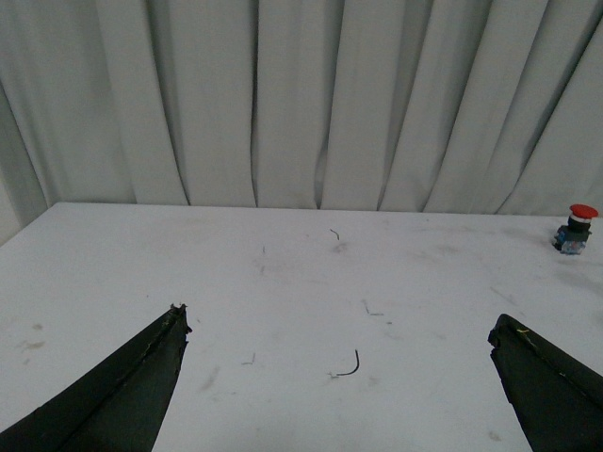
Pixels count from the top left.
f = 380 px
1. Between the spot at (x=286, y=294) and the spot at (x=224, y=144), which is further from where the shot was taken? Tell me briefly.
The spot at (x=224, y=144) sits farther back.
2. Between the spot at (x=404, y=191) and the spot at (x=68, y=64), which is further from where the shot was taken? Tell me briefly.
The spot at (x=404, y=191) sits farther back.
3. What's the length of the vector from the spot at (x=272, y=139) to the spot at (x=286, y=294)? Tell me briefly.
Looks like 10.0 inches.
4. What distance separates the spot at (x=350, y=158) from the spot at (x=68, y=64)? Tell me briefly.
Roughly 17.5 inches.
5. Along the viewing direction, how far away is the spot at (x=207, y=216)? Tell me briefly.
About 26.1 inches from the camera.
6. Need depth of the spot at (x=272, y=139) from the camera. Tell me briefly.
Estimated at 23.8 inches.
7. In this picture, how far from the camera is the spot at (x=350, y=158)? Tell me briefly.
It's 24.7 inches away.
